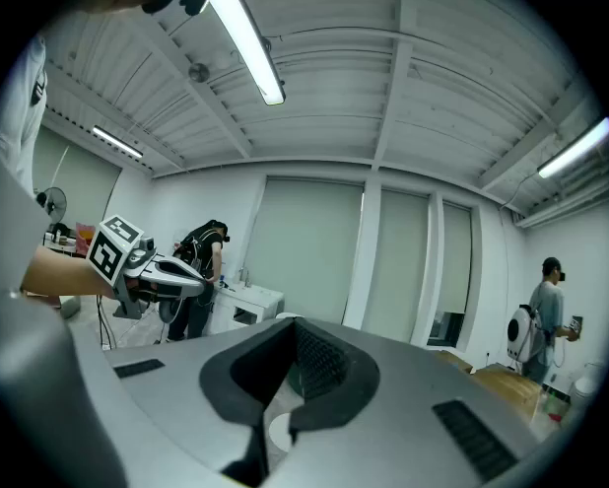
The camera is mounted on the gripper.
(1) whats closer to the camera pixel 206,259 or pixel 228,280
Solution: pixel 206,259
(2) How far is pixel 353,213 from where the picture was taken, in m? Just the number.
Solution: 1.99
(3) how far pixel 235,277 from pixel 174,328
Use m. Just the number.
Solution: 0.97
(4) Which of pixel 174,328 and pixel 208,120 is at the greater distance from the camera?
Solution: pixel 208,120
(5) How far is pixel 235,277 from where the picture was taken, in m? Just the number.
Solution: 1.87
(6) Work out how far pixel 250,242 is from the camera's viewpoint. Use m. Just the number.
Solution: 2.15
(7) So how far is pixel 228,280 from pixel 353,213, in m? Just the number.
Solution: 1.97
